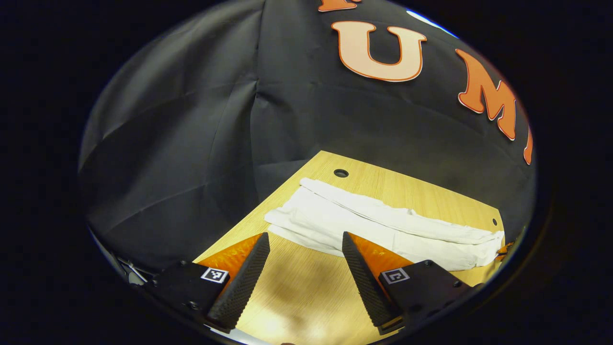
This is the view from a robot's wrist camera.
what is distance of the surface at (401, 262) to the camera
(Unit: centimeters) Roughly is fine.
The surface at (401, 262) sits about 7 centimeters away.
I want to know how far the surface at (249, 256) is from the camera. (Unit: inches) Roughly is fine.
Roughly 3 inches from the viewpoint.
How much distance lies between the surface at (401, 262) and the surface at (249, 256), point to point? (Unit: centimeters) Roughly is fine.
About 10 centimeters apart.
